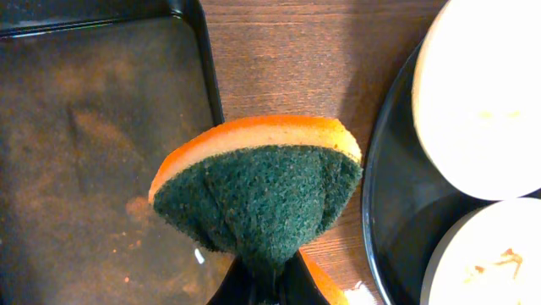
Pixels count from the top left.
The point at column 428, row 115 lies at roughly 0.21 meters from the camera.
When the point at column 180, row 198 and the point at column 480, row 286 are compared by distance to the camera, the closer is the point at column 180, row 198.
In this photo, of the point at column 227, row 198 and the point at column 212, row 257, the one closer to the camera is the point at column 227, row 198.
In camera coordinates, the point at column 443, row 219 has a depth of 0.25 meters.
The range from the camera to the point at column 456, row 137 is 0.22 meters.
The 3D distance between the point at column 443, row 219 and the point at column 428, row 115 comes to 0.10 meters.
The point at column 480, row 286 and the point at column 212, row 257 sit about 0.24 meters from each other.
